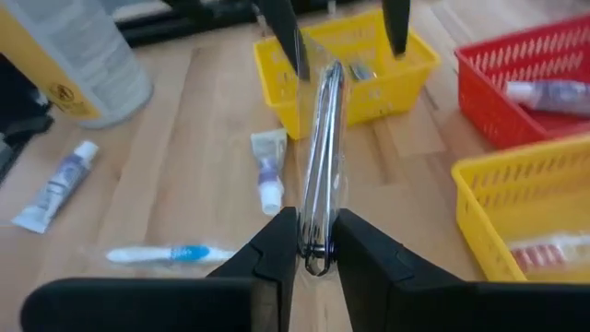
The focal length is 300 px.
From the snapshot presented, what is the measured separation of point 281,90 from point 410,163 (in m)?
0.163

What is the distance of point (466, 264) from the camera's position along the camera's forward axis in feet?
0.668

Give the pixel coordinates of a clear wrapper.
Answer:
[324,138]

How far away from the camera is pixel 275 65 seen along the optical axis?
33.0cm

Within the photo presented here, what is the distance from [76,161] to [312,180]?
1.009 ft

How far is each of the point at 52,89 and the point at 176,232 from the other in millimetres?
221

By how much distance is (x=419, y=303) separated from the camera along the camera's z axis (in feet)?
0.161

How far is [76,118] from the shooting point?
35.3 centimetres

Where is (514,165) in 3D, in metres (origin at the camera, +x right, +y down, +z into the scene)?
(0.141, -0.001, 0.188)

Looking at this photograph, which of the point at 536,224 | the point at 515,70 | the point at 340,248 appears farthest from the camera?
the point at 515,70

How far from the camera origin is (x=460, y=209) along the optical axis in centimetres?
20.0

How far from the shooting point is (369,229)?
0.086 meters

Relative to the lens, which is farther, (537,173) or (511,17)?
(511,17)

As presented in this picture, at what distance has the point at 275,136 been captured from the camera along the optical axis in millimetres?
298

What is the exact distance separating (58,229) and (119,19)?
0.404 metres

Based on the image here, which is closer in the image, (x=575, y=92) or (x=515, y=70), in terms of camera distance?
(x=575, y=92)

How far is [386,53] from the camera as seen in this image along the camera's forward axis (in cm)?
32.8

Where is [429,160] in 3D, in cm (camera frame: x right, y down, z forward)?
(12.0, -0.7, 26.0)
